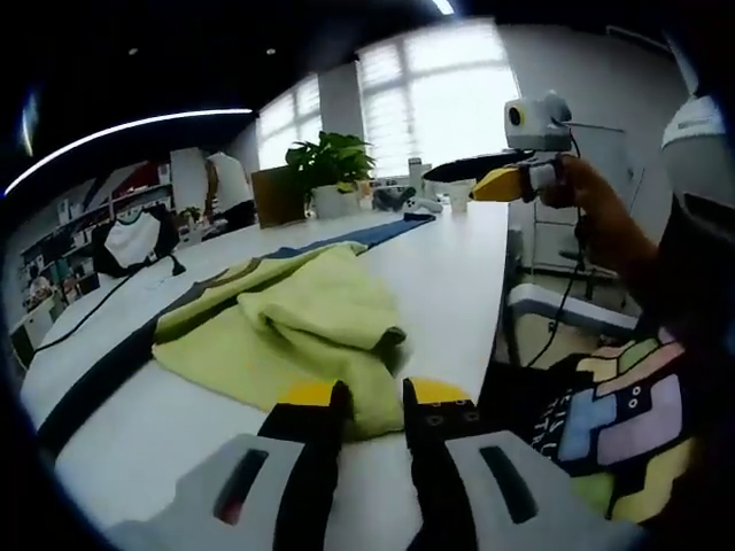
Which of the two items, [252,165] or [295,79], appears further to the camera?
[252,165]

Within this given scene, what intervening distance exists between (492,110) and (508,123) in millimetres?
2179

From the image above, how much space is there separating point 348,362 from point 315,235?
49.6cm

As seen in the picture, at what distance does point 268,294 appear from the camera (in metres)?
0.25

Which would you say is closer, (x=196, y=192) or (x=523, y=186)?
(x=523, y=186)

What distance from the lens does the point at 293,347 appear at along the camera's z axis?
0.14 meters

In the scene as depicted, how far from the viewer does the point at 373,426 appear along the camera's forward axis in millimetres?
93

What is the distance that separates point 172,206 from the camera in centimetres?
327.5

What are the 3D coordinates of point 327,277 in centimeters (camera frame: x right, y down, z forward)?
(-4.4, 0.4, 21.8)

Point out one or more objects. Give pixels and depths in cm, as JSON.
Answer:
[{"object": "white table", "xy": [459, 276], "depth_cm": 25.9}, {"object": "yellow-green garment", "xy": [310, 321], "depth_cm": 13.6}, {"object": "potted plant", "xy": [332, 167], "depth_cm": 85.5}]

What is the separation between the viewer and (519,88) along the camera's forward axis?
4.552ft

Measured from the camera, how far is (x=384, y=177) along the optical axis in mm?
2581

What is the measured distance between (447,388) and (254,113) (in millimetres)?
4895

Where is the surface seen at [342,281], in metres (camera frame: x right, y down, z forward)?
(-0.029, 0.008, 0.209)

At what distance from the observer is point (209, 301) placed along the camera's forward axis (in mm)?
218

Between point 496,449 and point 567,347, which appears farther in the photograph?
point 567,347

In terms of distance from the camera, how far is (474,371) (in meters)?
0.13

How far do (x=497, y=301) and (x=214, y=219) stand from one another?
3.37 meters
